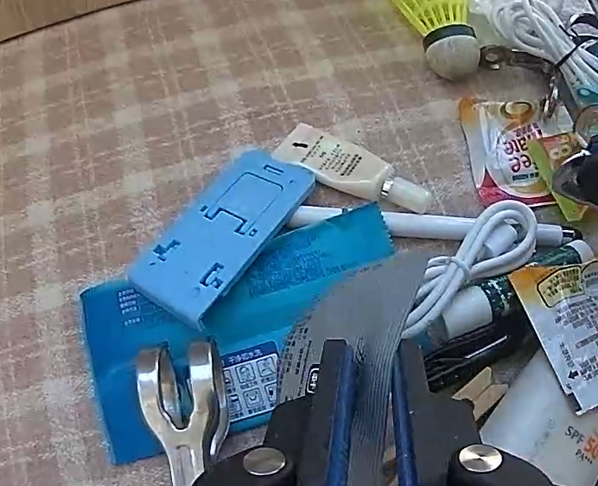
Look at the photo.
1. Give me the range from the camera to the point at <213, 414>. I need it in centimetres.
Depth: 15.4 cm.
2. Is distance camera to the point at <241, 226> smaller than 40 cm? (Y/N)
Y
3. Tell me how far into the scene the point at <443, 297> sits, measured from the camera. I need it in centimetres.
That's 17.5 cm.
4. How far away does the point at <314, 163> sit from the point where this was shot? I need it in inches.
I'd say 8.6 in.
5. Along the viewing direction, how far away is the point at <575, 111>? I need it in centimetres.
Maybe 22.1 cm.
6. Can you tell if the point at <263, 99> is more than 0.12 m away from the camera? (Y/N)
Y
